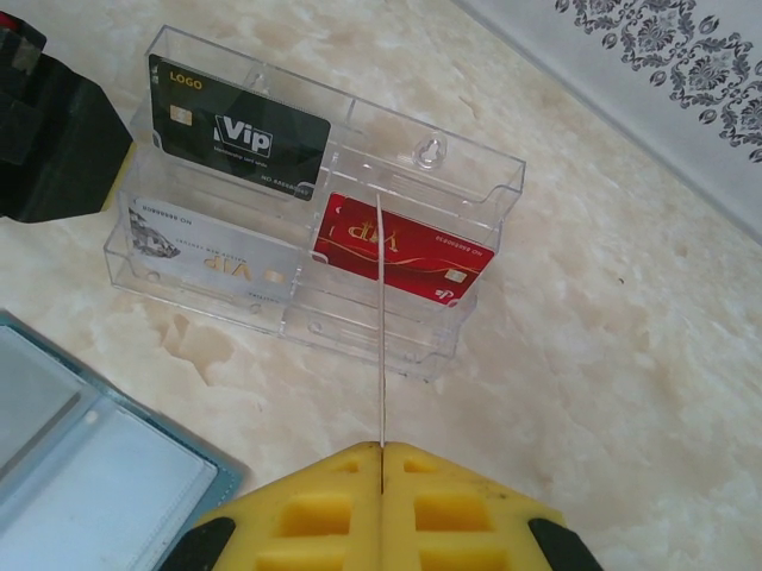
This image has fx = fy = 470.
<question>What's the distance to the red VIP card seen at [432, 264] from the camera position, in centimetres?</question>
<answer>26.3 centimetres</answer>
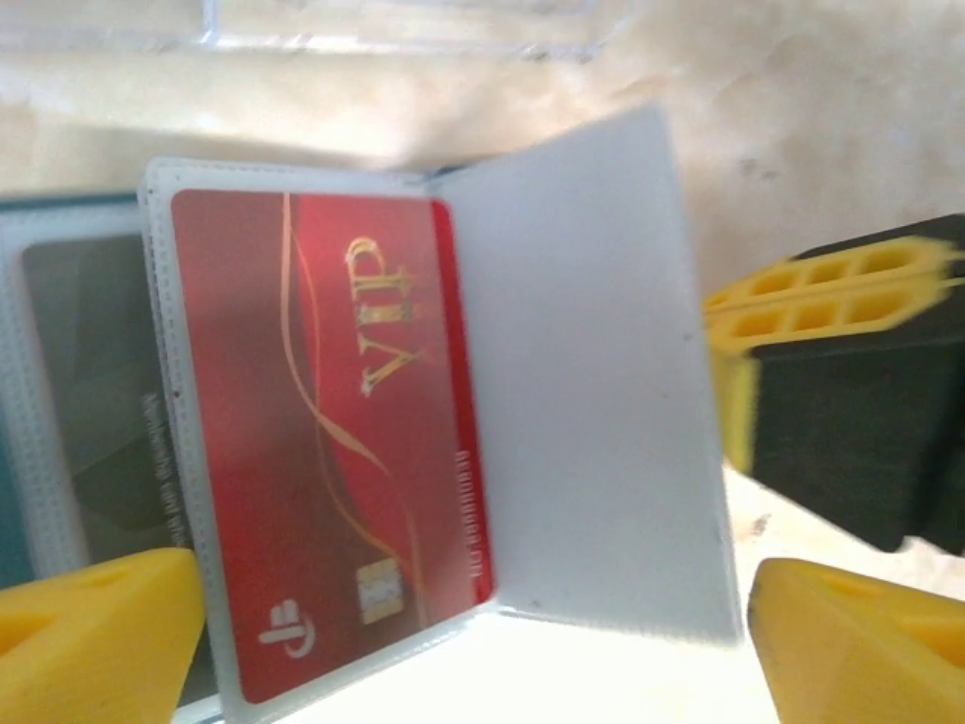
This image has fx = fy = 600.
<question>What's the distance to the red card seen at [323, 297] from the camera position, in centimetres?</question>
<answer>10.6 centimetres</answer>
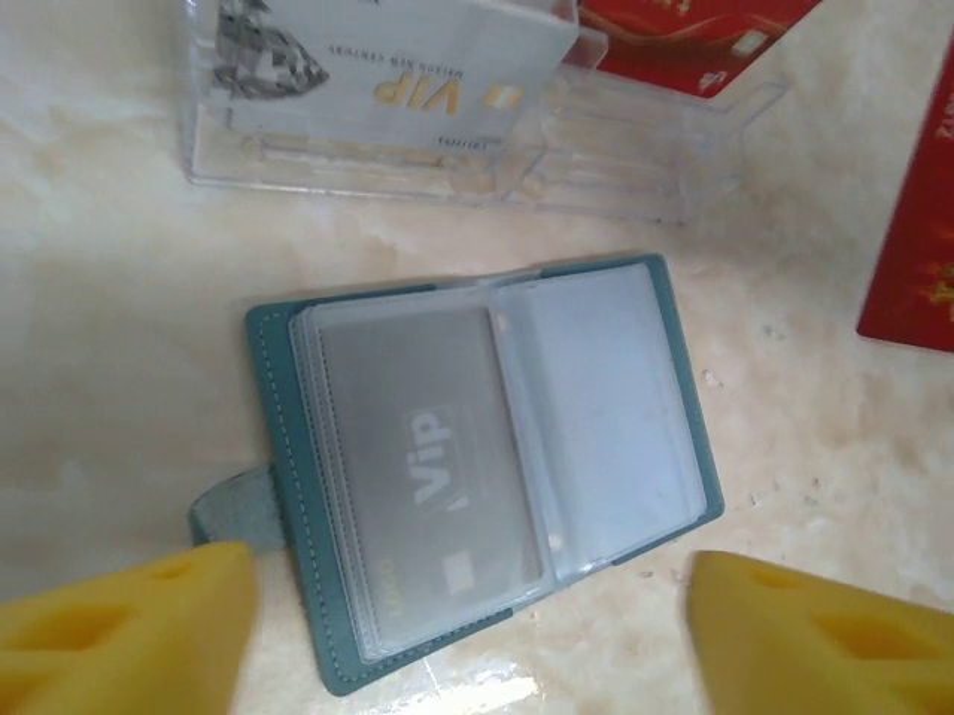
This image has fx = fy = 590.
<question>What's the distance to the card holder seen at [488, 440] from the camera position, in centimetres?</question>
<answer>17.5 centimetres</answer>
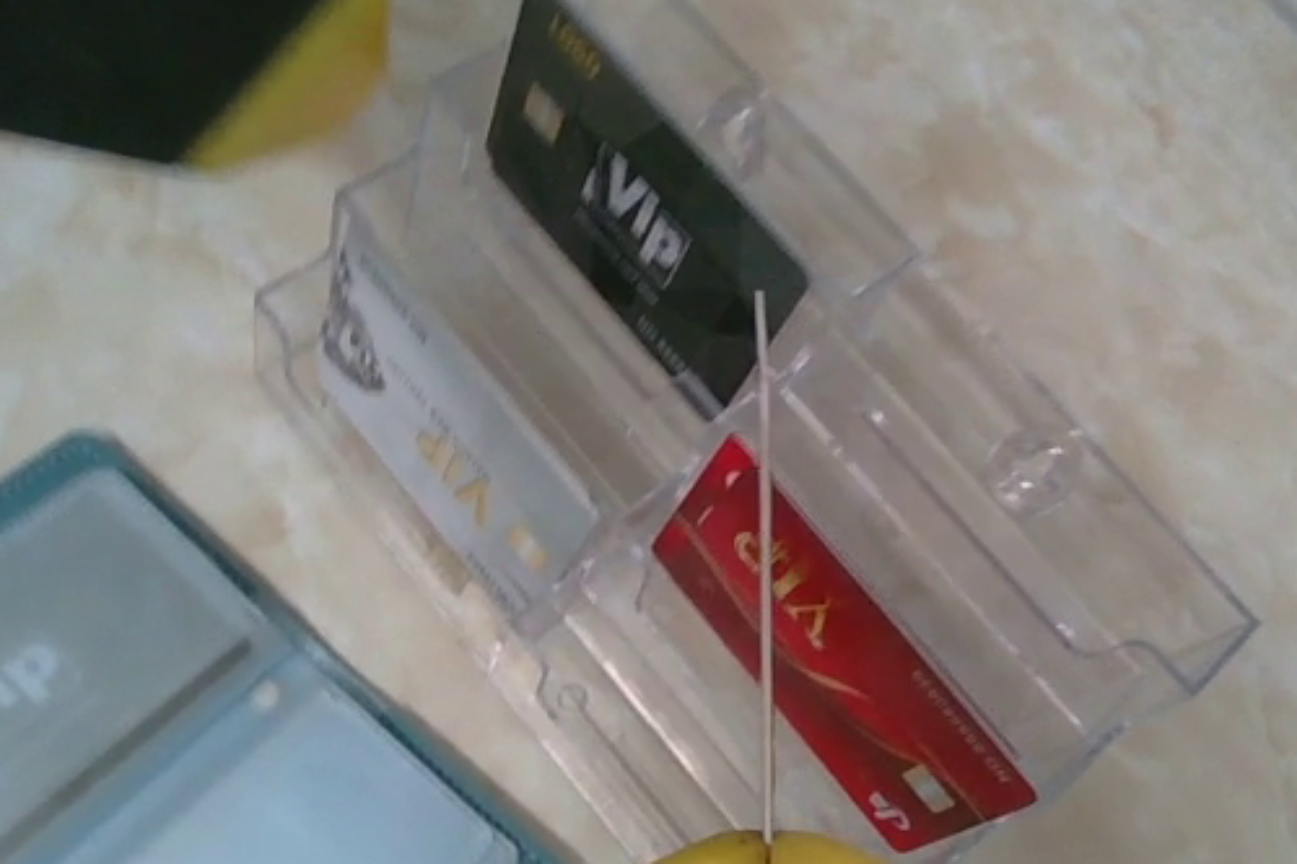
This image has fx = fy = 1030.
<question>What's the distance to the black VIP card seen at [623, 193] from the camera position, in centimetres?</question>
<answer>22.0 centimetres</answer>
